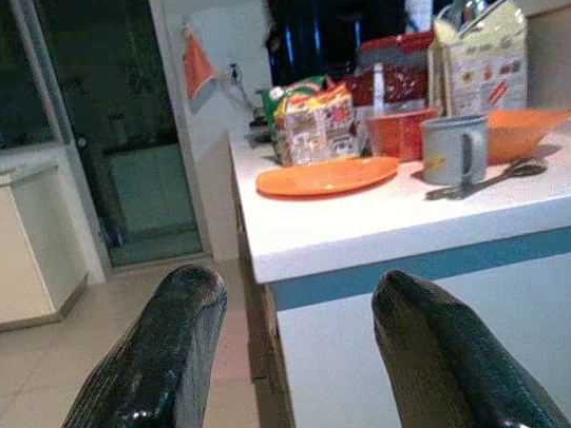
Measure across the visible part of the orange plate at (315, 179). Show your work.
Physical size ≈ 21.3 cm
Endpoints: (256, 188), (396, 168)
Size in the image = √((396 - 256)² + (188 - 168)²) = 141 px
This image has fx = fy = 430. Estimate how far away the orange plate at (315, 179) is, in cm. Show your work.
Depth = focal length × physical size / size in the image = 430 × 21.3 / 141 = 65.0 cm
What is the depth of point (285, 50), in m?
0.937
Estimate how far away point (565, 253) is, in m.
0.475
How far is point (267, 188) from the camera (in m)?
0.665
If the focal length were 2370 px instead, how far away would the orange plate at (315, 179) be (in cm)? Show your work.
Depth = focal length × physical size / size in the image = 2370 × 21.3 / 141 = 358.0 cm
